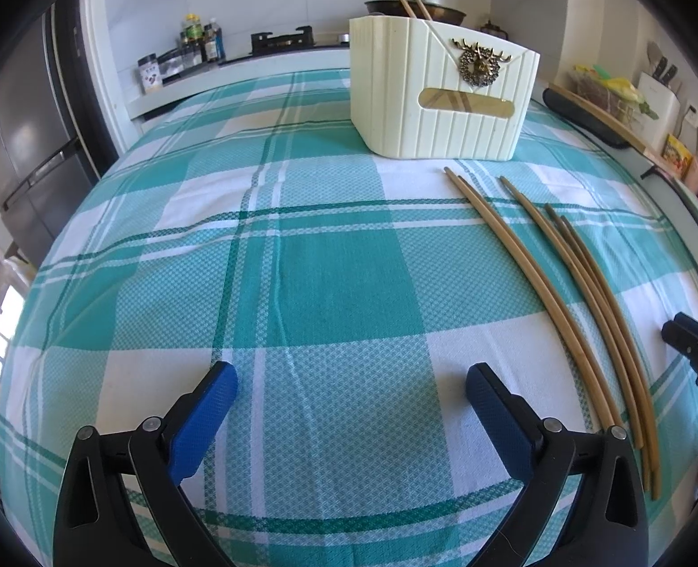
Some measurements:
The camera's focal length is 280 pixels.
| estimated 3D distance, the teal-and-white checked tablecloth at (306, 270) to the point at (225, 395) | 7.5 cm. |
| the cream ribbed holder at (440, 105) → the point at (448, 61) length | 4.0 cm. |
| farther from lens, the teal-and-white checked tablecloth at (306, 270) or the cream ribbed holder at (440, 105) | The cream ribbed holder. |
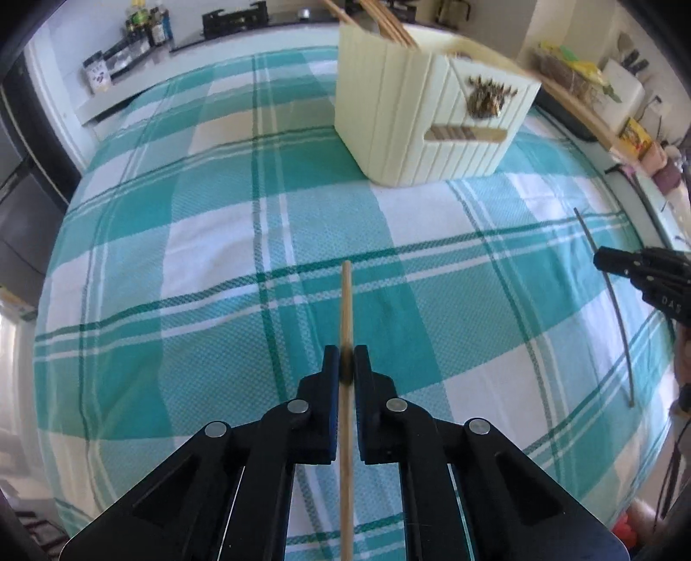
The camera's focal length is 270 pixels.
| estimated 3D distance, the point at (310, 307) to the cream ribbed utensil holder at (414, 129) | 14.3 cm. |
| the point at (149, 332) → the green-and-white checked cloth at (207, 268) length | 6.4 cm. |
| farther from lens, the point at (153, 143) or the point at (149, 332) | The point at (153, 143). |
